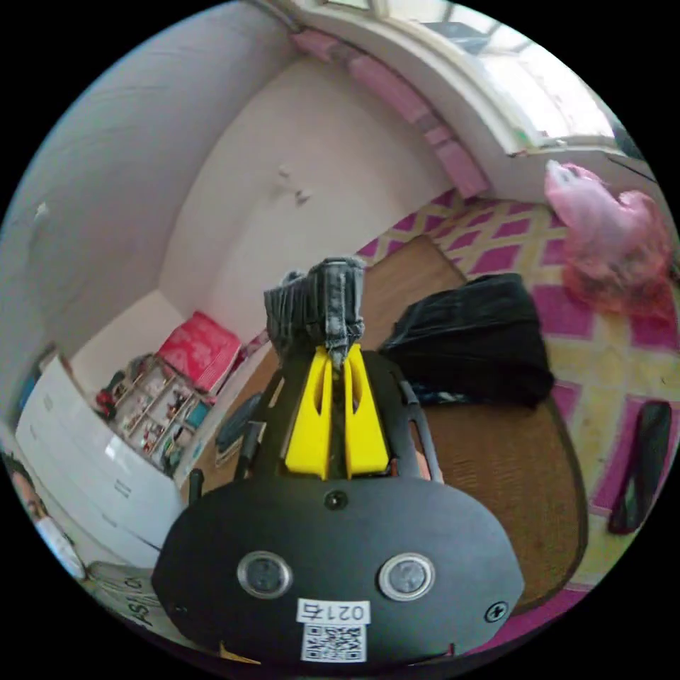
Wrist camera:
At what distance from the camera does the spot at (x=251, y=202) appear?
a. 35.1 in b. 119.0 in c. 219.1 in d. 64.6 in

d

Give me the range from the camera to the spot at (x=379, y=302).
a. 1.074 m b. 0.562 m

a

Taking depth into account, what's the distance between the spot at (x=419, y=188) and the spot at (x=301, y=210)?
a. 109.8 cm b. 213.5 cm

a

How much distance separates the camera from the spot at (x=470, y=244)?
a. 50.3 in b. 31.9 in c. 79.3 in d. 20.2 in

b

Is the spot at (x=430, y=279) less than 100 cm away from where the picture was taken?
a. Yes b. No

a

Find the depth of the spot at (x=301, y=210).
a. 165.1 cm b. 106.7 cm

a

